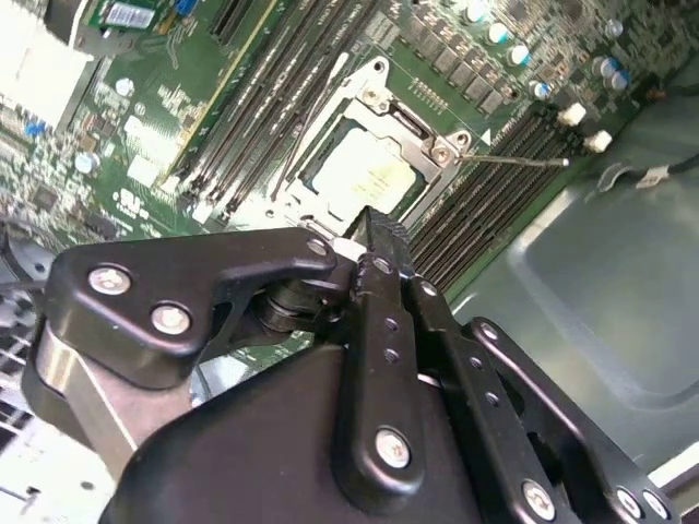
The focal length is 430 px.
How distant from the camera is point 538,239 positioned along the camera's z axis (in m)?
0.242

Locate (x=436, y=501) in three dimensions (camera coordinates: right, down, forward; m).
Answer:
(0.014, 0.038, 0.067)

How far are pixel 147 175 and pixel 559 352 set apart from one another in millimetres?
221

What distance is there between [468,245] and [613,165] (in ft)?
0.273

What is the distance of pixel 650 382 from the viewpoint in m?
0.141

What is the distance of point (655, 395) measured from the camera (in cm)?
13.6

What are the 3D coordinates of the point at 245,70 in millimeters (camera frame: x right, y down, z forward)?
(-48, -89, 202)

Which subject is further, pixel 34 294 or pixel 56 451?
pixel 34 294

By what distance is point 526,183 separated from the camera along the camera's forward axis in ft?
0.774

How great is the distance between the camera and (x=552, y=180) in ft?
0.772

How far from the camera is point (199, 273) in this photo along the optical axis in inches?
3.34

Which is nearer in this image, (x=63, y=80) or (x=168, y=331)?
(x=168, y=331)

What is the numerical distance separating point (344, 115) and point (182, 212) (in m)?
0.105

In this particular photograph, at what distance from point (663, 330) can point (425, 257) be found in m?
0.125

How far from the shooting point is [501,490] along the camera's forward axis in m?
0.067

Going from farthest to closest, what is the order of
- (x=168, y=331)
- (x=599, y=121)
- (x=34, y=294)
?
(x=34, y=294), (x=599, y=121), (x=168, y=331)

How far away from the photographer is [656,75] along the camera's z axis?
8.51 inches

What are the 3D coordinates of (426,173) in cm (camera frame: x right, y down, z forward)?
(4.1, -4.5, 22.7)

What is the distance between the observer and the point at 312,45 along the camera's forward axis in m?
0.206

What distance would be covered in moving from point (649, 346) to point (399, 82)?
15.8cm

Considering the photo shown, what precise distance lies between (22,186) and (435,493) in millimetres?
264

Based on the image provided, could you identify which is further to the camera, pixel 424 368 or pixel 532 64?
pixel 532 64

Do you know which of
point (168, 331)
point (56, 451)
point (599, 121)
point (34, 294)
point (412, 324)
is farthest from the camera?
point (34, 294)
